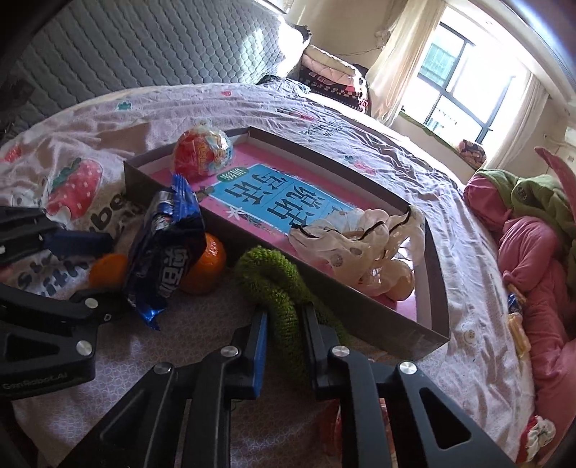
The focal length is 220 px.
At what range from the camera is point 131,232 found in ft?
0.454

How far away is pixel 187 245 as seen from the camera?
3.66 inches

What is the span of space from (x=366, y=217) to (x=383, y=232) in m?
0.043

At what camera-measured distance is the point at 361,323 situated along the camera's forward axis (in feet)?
0.427

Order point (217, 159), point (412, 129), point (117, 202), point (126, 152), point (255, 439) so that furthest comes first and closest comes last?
point (412, 129) > point (126, 152) > point (217, 159) > point (117, 202) > point (255, 439)

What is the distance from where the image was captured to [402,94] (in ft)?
5.650

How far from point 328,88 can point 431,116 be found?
2.092 metres

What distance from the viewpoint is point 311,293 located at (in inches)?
4.75

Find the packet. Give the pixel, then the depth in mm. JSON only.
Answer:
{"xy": [166, 238], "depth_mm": 85}

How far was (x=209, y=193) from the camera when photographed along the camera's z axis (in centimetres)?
19.7

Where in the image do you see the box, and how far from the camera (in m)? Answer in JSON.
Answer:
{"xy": [360, 302], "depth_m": 0.121}

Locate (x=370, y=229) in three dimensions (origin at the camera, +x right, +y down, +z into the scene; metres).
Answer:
(0.056, -0.015, 0.138)

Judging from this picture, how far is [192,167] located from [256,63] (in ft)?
3.922

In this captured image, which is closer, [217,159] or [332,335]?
[332,335]

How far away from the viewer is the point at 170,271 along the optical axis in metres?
0.094

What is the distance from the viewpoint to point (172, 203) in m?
0.094

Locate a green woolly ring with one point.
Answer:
[270,266]

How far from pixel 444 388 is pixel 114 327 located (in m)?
0.246

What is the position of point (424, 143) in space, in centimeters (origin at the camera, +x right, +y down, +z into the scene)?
(167.2, -130.9, 205.3)

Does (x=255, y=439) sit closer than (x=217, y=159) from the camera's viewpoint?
Yes
